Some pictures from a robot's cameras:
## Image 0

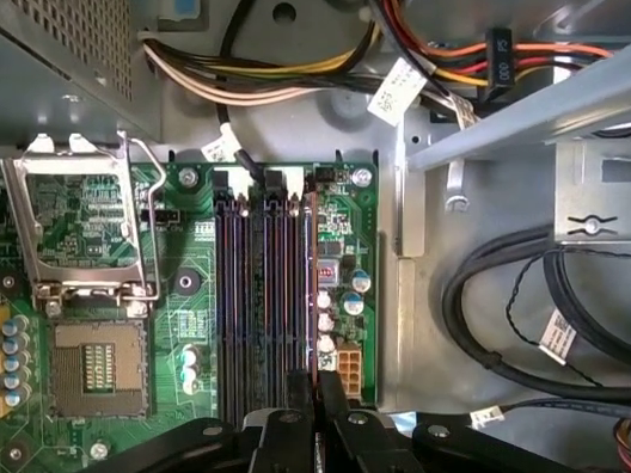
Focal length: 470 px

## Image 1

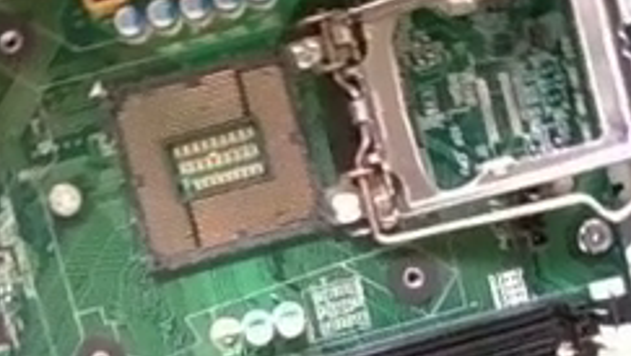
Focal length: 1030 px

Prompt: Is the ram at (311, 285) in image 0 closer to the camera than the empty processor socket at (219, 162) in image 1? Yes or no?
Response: Yes

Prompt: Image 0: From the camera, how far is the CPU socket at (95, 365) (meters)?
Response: Around 0.200 m

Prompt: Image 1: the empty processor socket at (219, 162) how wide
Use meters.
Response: Around 0.040 m

